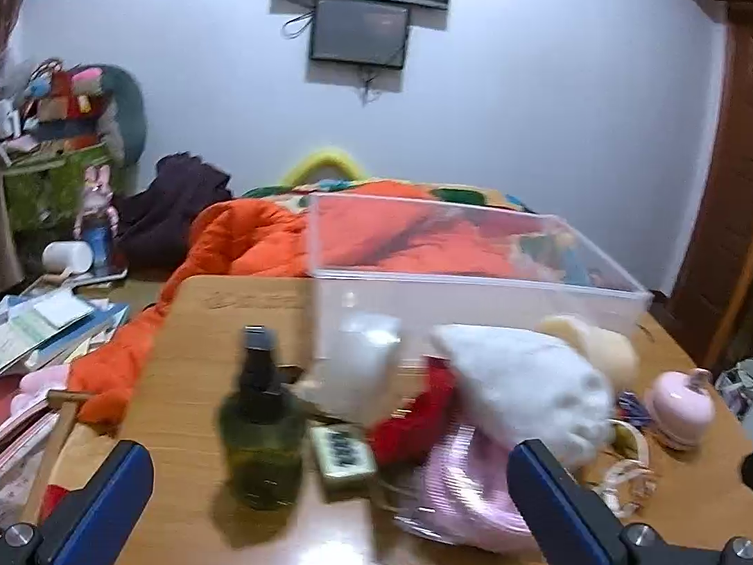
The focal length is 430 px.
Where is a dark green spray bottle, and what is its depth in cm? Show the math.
Location: (262, 429)
Edge pixels: (218, 413), (306, 424)
Size in pixels = sqrt((306 - 218)^2 + (424 - 413)^2) = 89 px
Actual size: about 3.8 cm
Depth = focal length * actual size / size in pixels = 430 * 3.8 / 89 = 18.4 cm
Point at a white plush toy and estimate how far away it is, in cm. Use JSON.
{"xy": [532, 388], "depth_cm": 18.0}
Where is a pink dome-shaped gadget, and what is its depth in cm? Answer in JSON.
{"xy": [681, 409], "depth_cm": 22.3}
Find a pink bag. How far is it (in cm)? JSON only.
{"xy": [456, 492], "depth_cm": 17.1}
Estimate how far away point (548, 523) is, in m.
0.079
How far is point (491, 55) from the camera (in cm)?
152.8
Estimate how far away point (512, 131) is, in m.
1.709
